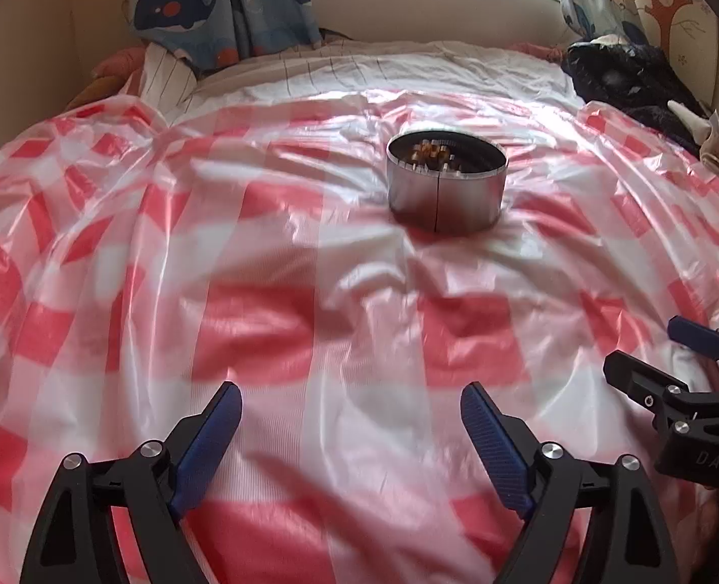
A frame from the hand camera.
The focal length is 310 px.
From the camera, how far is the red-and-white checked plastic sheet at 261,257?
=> The depth of the red-and-white checked plastic sheet at 261,257 is 16 cm.
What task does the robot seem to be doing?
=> It seems to be reaching toward a round metal container on a covered bed.
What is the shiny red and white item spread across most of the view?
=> A checked plastic sheet
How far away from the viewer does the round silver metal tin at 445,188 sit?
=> The camera is separated from the round silver metal tin at 445,188 by 20 cm.
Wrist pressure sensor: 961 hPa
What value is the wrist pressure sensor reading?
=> The wrist pressure sensor reads 961 hPa.
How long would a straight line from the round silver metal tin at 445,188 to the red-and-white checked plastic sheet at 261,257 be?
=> From the round silver metal tin at 445,188 to the red-and-white checked plastic sheet at 261,257 it is 13 cm.
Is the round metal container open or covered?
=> It is open at the top.
